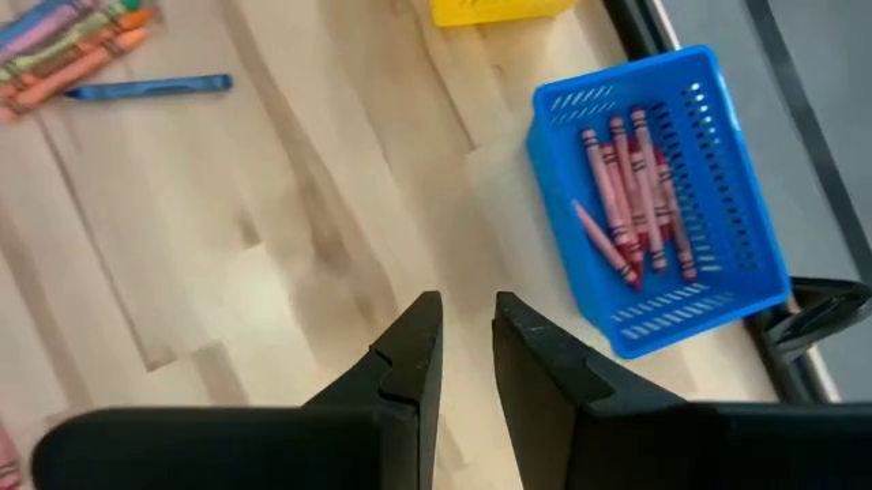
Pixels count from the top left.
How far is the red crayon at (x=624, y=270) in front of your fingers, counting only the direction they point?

Still 16.5 cm.

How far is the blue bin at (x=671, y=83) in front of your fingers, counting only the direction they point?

Still 19.3 cm.

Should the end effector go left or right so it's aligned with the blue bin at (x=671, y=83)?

That's right.

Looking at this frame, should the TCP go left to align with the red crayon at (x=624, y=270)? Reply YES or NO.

NO

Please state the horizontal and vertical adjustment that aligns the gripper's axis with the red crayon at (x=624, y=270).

Shift 11.2 cm to the right and 6.1 cm down.

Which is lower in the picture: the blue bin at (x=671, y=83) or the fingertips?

In the picture, the fingertips appear lower than the blue bin at (x=671, y=83).

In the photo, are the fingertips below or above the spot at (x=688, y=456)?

The fingertips appear above the spot at (x=688, y=456) in the photo.

